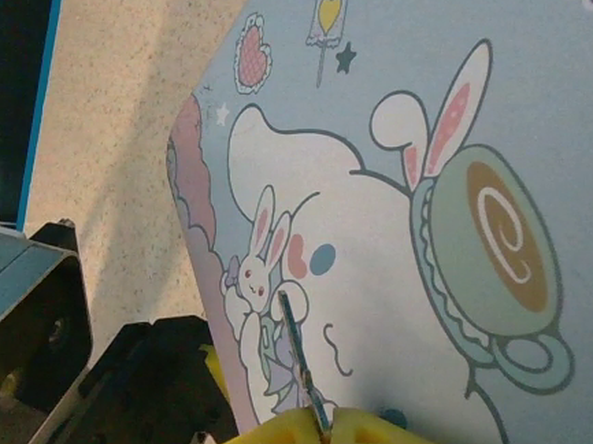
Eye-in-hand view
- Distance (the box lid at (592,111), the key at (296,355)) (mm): 68
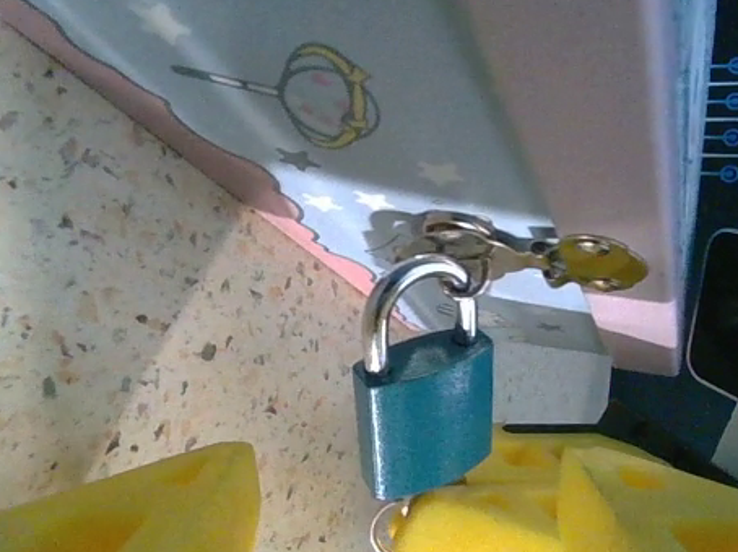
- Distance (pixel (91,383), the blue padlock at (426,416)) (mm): 52
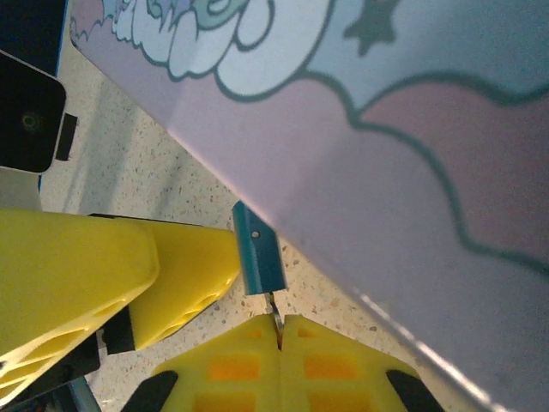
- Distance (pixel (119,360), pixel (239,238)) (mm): 222
